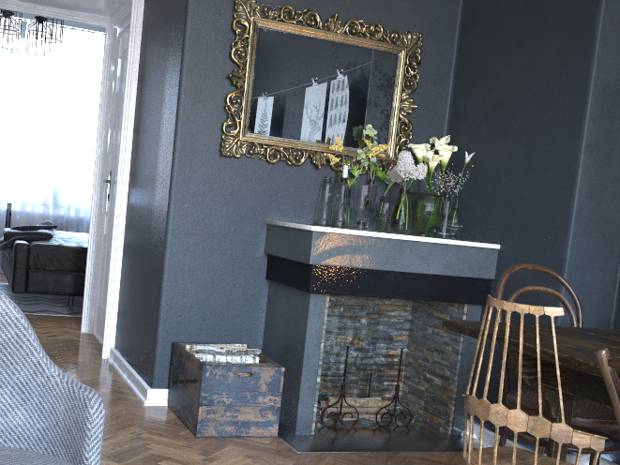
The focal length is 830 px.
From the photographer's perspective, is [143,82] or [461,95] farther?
[143,82]

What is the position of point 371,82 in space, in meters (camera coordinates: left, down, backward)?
(-0.32, -0.78, -4.41)

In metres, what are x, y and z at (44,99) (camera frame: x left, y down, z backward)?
(2.91, -1.45, -9.17)

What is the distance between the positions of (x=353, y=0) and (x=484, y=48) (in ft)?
2.35

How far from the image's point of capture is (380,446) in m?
3.74

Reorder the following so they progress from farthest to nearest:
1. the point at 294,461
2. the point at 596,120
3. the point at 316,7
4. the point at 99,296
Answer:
the point at 99,296 → the point at 316,7 → the point at 596,120 → the point at 294,461

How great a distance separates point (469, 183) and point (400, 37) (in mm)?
850

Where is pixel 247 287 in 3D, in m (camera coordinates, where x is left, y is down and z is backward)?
(0.32, 0.28, -4.23)

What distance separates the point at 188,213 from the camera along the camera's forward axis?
4.09 meters

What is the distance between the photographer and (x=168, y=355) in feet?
13.4

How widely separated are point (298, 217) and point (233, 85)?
0.74m

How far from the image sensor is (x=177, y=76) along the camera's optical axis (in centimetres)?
409

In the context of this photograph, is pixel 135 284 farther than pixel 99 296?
No

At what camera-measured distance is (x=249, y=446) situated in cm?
352

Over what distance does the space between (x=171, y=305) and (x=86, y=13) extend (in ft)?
8.81

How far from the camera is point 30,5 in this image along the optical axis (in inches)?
224

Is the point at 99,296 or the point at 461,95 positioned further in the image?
the point at 99,296

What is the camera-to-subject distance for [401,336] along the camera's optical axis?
4.55 m

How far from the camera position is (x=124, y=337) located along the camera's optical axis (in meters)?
4.82

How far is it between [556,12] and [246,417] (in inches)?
90.4

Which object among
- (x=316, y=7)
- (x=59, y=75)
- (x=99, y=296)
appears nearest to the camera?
(x=316, y=7)

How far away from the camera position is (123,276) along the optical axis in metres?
4.99

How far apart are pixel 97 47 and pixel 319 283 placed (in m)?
6.51
